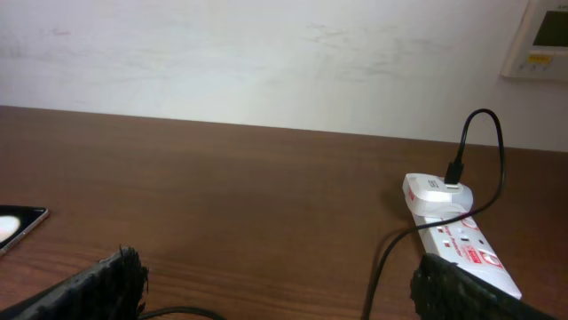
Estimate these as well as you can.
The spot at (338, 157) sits 21 inches from the camera.
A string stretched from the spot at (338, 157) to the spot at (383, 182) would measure 4 inches.
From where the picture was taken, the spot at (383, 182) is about 18 inches away.
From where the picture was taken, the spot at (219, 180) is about 18 inches away.
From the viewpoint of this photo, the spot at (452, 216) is 13 inches away.
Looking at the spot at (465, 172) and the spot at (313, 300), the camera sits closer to the spot at (313, 300).
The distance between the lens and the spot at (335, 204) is 16 inches.
